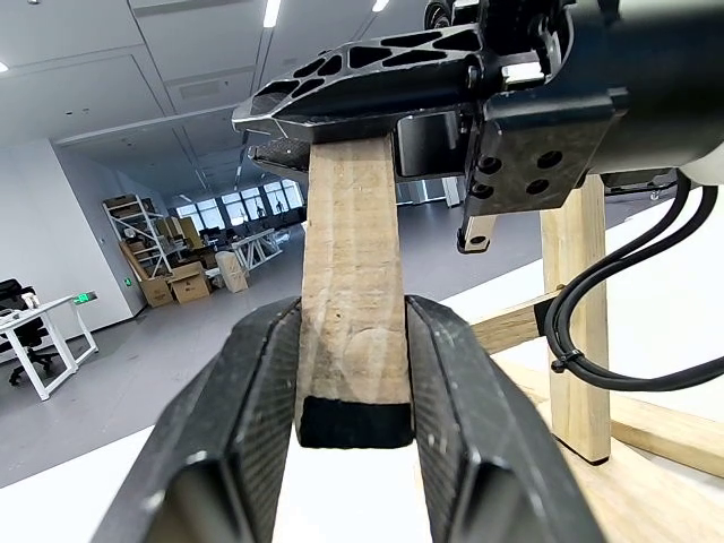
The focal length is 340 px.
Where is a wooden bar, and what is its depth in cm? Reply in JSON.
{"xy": [353, 381], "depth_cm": 8.2}
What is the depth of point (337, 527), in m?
0.27
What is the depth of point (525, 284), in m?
0.59
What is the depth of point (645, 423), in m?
0.27
